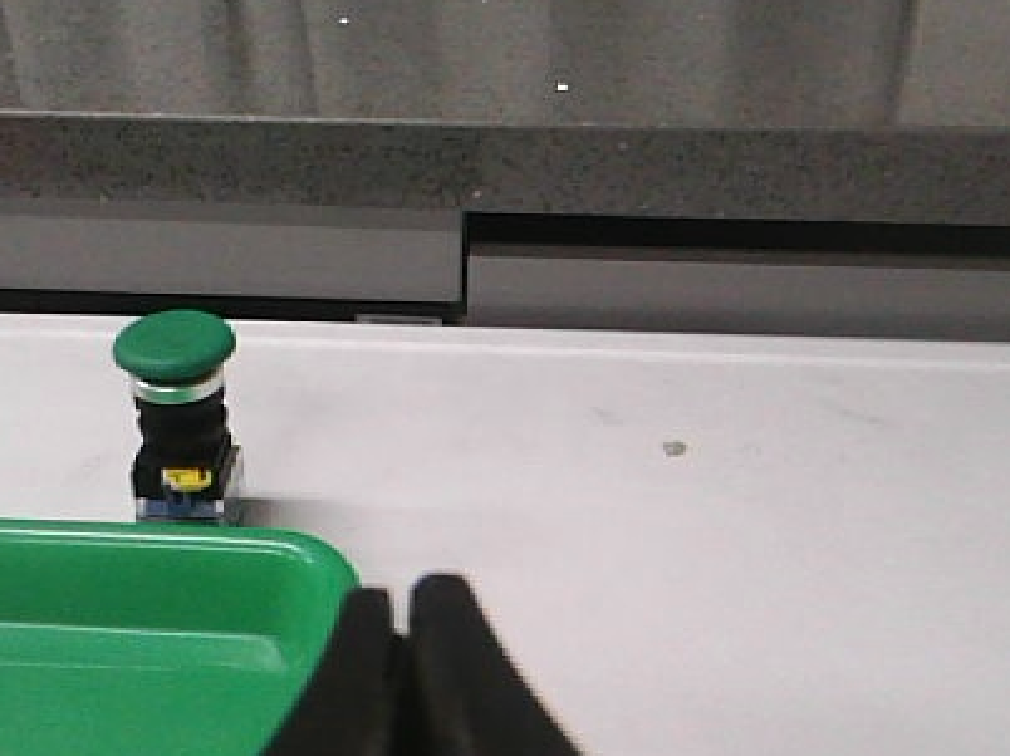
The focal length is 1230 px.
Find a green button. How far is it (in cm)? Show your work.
Location: (174, 408)
Edges: (172, 312), (176, 518)
Apparent span = √((176 - 172)² + (518 - 312)²) = 206 px
Actual span ≈ 6.6 cm
Depth = focal length × actual span / apparent span = 1230 × 6.6 / 206 = 39.4 cm
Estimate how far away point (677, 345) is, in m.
0.533
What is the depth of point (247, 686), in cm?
35.9
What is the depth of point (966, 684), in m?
0.357
